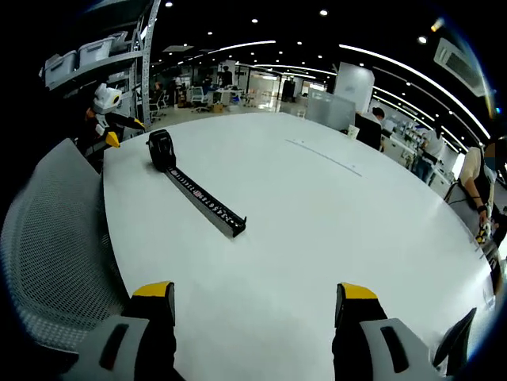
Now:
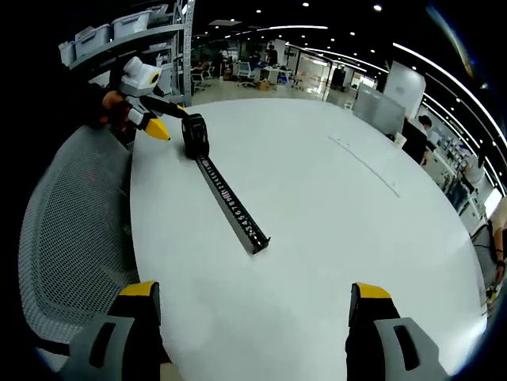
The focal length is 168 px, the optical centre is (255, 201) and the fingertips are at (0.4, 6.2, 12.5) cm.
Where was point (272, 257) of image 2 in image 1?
[251, 238]
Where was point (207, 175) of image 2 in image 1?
[178, 181]
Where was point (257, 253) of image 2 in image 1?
[237, 236]
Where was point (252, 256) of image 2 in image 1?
[232, 239]
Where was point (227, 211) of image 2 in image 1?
[201, 206]
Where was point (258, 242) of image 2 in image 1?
[236, 225]
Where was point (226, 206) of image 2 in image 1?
[200, 202]
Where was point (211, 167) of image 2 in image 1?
[181, 175]
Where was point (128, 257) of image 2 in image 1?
[109, 263]
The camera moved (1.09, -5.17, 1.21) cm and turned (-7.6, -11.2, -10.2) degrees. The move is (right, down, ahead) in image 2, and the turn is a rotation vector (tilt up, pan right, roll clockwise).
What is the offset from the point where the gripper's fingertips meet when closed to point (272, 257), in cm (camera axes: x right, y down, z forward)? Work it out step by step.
Match in image 1: (251, 238)
Lens distortion: small
With the camera's turn undone = (251, 238) rotated by (7.6, 11.2, 10.2) degrees = (279, 217)
Disparity in y = 217 - 257 = -40 px
Pixels from centre = 217 - 201 = 16 px
Depth = (focal length * move down - pixels from centre * move ahead) / disparity = (168 * (-5.17) - 16 * 1.21) / (-40) = (-868.56 - 19.36) / (-40) = -887.92 / (-40) = 22.2 cm
Right of the camera ≈ 2.3 cm
Down from the camera ≈ 7.6 cm
From the fingertips = (right, down, depth) - fingertips = (2.3, 7.6, 22.2) - (0.4, 6.2, 12.5) = (1.9, 1.4, 9.7) cm
Is that point where the fingertips would close? no
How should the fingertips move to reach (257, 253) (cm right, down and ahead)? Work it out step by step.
Match in image 1: (237, 236)
Lens distortion: small
With the camera's turn undone = (237, 236) rotated by (7.6, 11.2, 10.2) degrees = (266, 212)
Disparity in y = 212 - 253 = -41 px
Pixels from centre = 212 - 201 = 11 px
Depth = (focal length * move down - pixels from centre * move ahead) / disparity = (168 * (-5.17) - 11 * 1.21) / (-41) = (-868.56 - 13.31) / (-41) = -881.87 / (-41) = 21.5 cm
Right of the camera ≈ 0.3 cm
Down from the camera ≈ 6.8 cm
From the fingertips = (right, down, depth) - fingertips = (0.3, 6.8, 21.5) - (0.4, 6.2, 12.5) = (-0.1, 0.6, 9.0) cm
Is that point where the fingertips would close? no
